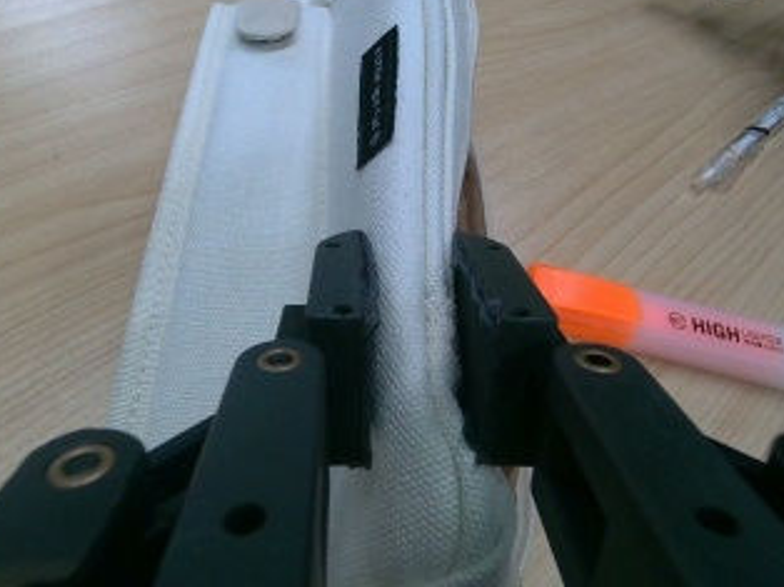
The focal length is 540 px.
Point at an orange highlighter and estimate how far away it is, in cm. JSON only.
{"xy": [682, 330], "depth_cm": 20.0}
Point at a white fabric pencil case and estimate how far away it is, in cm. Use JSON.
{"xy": [270, 176], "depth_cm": 19.8}
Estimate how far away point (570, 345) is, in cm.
8.0
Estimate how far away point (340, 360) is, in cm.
8.3
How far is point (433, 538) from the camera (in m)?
0.088
